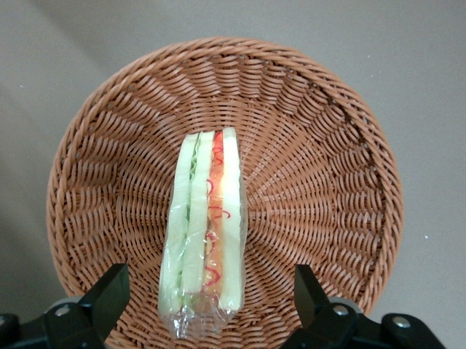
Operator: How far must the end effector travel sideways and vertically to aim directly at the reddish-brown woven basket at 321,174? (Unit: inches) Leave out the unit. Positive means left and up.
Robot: -3.7, +1.5
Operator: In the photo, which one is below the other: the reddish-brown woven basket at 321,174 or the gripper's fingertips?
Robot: the gripper's fingertips
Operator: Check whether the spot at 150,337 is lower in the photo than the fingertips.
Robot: yes
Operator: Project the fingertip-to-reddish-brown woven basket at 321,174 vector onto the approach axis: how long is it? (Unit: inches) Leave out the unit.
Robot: 4.4
